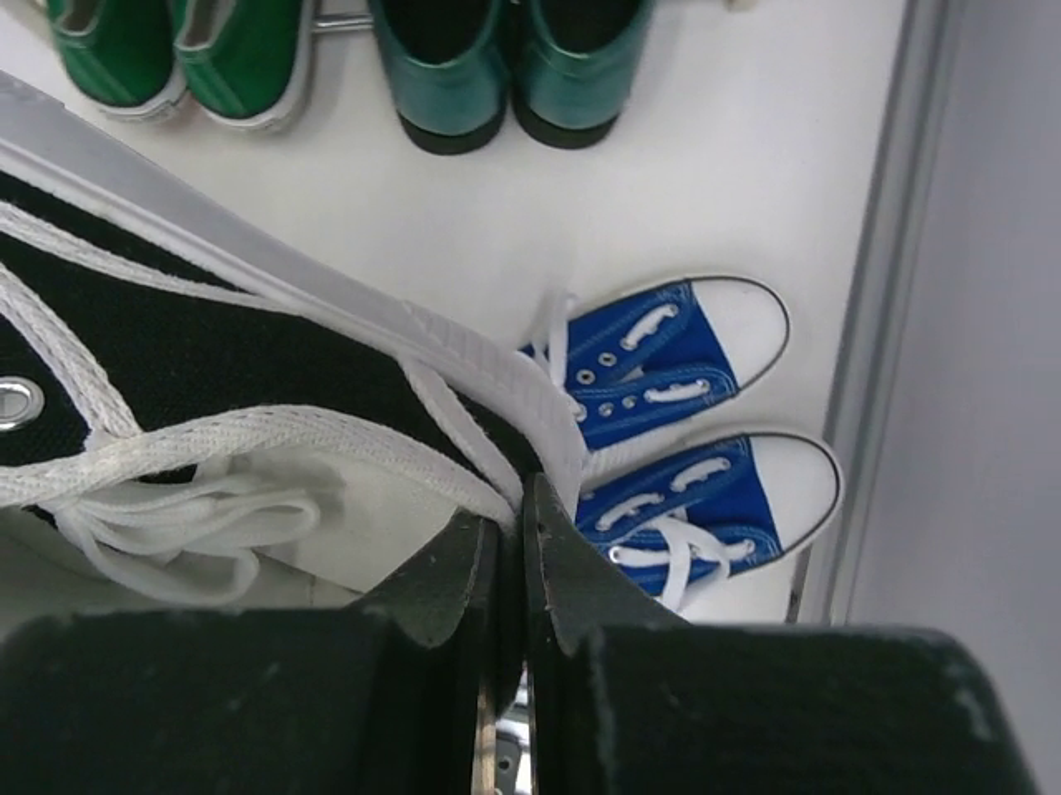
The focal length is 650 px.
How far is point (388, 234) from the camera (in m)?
0.423
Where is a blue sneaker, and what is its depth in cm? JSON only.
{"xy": [708, 514], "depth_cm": 36.5}
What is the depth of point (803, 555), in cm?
42.9
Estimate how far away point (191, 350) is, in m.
0.120
